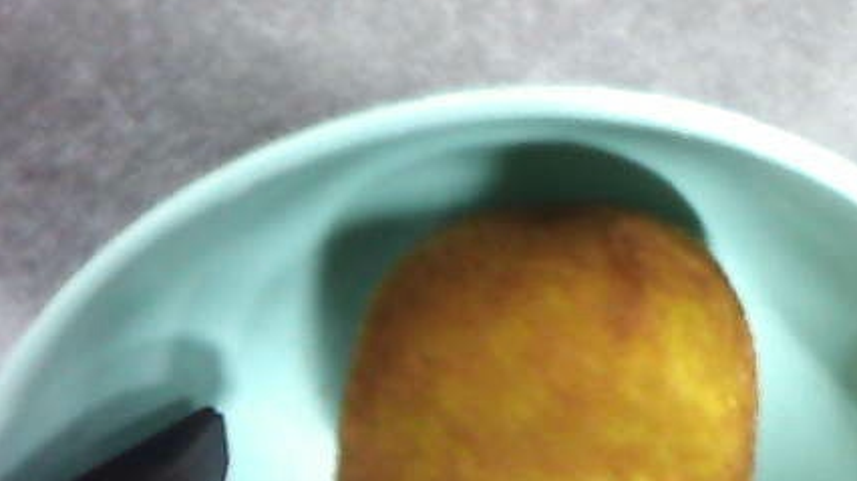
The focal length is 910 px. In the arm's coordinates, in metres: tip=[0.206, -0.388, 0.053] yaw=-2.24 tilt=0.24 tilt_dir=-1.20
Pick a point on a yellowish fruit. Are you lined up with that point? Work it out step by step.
Yellowish fruit: at (544, 439)
Spot straight below the gripper: (565, 427)
Gap right in the picture ≈ -0.004 m
Gap up in the picture ≈ 0.003 m
Picture right, in the arm's axes = (cos(yaw), sin(yaw)) = (cos(-2.24), sin(-2.24)) = (-0.620, -0.784)
Picture up, in the arm's axes = (-sin(yaw), cos(yaw)) = (0.784, -0.620)
Move = gap right · picture right + gap up · picture up = -0.004 · (-0.620, -0.784) + 0.003 · (0.784, -0.620) = (0.005, 0.001) m
Goal = tip + move = (0.206, -0.388) + (0.005, 0.001) = (0.211, -0.387) m
Distance to move = √(0.005² + 0.001²) = 0.005 m
Lined up (within 0.02 m)? 0.005 < 0.02, so yes
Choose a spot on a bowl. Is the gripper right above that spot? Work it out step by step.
Bowl: at (845, 228)
Spot straight below the gripper: (565, 427)
Gap right in the picture ≈ 0.038 m
Gap up in the picture ≈ 0.026 m
Picture right, in the arm's axes = (cos(yaw), sin(yaw)) = (cos(-2.24), sin(-2.24)) = (-0.620, -0.784)
Picture up, in the arm's axes = (-sin(yaw), cos(yaw)) = (0.784, -0.620)
Move = gap right · picture right + gap up · picture up = 0.038 · (-0.620, -0.784) + 0.026 · (0.784, -0.620) = (-0.003, -0.046) m
Goal = tip + move = (0.206, -0.388) + (-0.003, -0.046) = (0.203, -0.434) m
Distance to move = √((-0.003)² + (-0.046)²) = 0.046 m
Lined up (within 0.02 m)? 0.046 ≥ 0.02, so no
